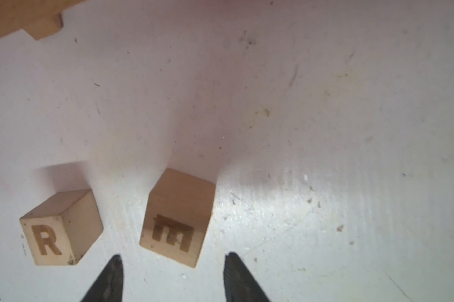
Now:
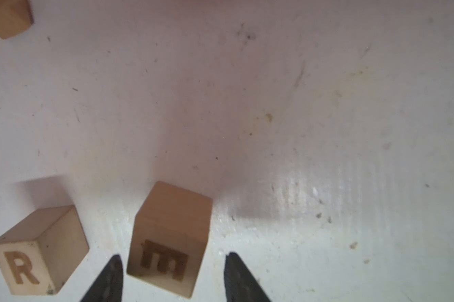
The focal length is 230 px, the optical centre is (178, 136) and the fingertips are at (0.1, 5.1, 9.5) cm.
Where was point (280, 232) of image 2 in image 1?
[275, 215]
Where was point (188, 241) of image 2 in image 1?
[194, 216]
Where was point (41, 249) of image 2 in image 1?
[65, 223]
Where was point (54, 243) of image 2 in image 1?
[75, 220]
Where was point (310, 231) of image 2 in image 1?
[301, 215]
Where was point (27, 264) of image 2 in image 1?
[52, 237]
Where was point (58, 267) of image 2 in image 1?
[78, 241]
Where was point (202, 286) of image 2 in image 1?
[205, 263]
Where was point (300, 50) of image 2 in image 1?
[294, 54]
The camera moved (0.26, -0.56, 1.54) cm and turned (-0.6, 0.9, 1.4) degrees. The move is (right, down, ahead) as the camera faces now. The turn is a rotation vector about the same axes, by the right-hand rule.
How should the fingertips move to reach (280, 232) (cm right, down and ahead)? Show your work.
Match in image 1: (275, 215)
Lens distortion: small
Without the rotation = (275, 215) rotated by (0.6, -0.9, -1.4) degrees = (272, 209)
Disparity in y = 209 - 232 = -23 px
Pixels from centre = 209 - 136 = 73 px
Depth = (focal length × move down - pixels from centre × move ahead) / disparity = (230 × (-0.56) - 73 × 1.54) / (-23) = (-128.8 - 112.42) / (-23) = -241.22 / (-23) = 10.5 cm
Right of the camera ≈ 4.7 cm
Down from the camera ≈ 4.1 cm
From the fingertips = (right, down, depth) - fingertips = (4.7, 4.1, 10.5) - (0.1, 5.1, 9.5) = (4.6, -1.0, 1.0) cm
Would the fingertips close on that exact spot? maybe
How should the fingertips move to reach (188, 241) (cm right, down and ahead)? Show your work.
Match in image 1: (194, 216)
Lens distortion: small
Without the rotation = (194, 216) rotated by (0.6, -0.9, -1.4) degrees = (192, 213)
Disparity in y = 213 - 241 = -28 px
Pixels from centre = 213 - 136 = 77 px
Depth = (focal length × move down - pixels from centre × move ahead) / disparity = (230 × (-0.56) - 77 × 1.54) / (-28) = (-128.8 - 118.58) / (-28) = -247.38 / (-28) = 8.8 cm
Right of the camera ≈ 0.4 cm
Down from the camera ≈ 3.8 cm
From the fingertips = (right, down, depth) - fingertips = (0.4, 3.8, 8.8) - (0.1, 5.1, 9.5) = (0.3, -1.3, -0.7) cm
Would the fingertips close on that exact spot? maybe
